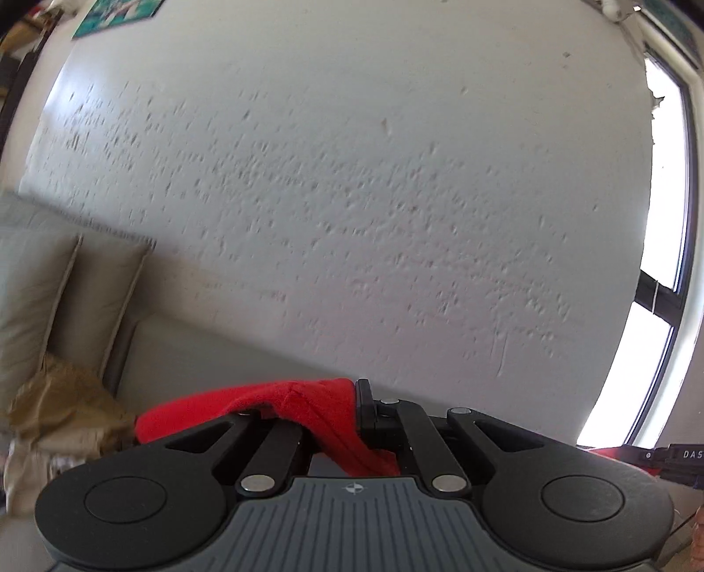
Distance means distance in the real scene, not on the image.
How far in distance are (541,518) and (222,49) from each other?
1000 millimetres

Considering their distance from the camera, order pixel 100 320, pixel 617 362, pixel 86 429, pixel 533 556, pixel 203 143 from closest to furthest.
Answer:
1. pixel 533 556
2. pixel 86 429
3. pixel 100 320
4. pixel 203 143
5. pixel 617 362

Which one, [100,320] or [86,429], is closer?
[86,429]

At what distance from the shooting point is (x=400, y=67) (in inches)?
24.29

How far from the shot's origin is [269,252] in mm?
692

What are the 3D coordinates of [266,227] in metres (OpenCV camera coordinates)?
(-0.195, -0.178, 0.684)

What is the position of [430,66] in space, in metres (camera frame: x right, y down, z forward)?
(0.182, -0.586, 0.614)

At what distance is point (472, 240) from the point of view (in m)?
0.681

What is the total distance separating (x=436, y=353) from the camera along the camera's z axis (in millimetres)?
721

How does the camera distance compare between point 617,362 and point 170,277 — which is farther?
point 617,362

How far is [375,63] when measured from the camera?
616 millimetres

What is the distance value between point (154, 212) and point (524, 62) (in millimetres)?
1049

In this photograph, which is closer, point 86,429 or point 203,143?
point 86,429

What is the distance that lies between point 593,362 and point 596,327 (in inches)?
4.00

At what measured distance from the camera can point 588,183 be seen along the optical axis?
2.128ft

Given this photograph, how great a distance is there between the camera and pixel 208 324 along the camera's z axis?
718mm

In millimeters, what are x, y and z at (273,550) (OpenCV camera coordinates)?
(-13, 37, 39)

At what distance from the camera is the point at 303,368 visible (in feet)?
2.258

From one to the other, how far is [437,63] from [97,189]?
97.2 centimetres

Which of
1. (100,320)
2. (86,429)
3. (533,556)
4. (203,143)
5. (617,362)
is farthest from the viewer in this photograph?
(617,362)

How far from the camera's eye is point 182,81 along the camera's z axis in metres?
0.622

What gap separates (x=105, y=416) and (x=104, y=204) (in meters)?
0.580

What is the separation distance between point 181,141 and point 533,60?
959 millimetres
